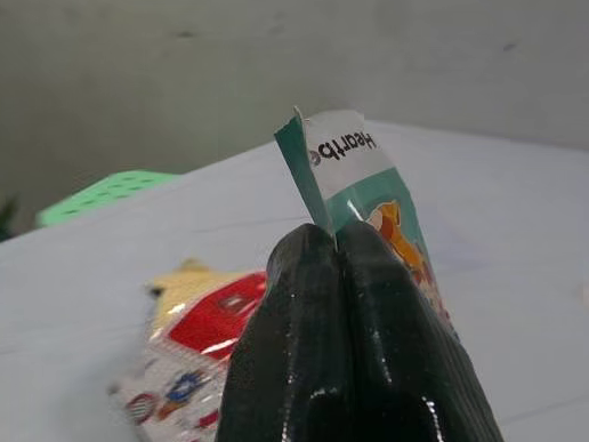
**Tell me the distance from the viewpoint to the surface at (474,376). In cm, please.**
6.5 centimetres

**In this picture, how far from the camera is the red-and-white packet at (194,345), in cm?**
21.3 centimetres

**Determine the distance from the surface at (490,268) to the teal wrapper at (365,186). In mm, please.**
225 millimetres

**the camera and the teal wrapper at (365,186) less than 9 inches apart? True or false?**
true

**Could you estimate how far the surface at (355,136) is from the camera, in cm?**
13.9 centimetres

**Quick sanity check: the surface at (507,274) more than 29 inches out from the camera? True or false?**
false

